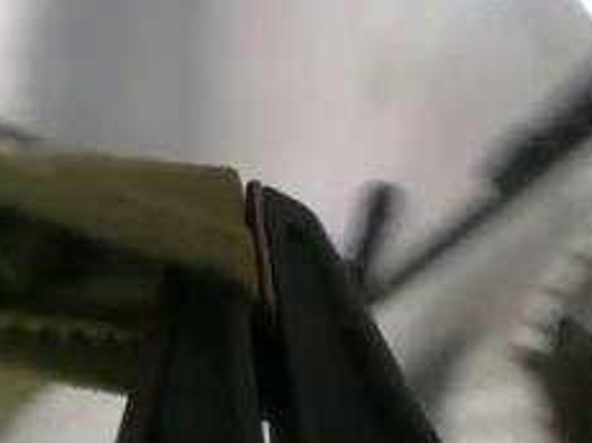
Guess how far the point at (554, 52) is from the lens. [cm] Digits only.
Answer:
133.7
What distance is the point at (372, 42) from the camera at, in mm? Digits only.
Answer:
1264
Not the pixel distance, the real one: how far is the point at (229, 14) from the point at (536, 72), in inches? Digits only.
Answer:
18.7
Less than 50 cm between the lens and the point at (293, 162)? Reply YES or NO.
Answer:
NO
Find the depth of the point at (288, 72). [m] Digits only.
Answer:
1.212
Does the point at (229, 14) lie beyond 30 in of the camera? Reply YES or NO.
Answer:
YES
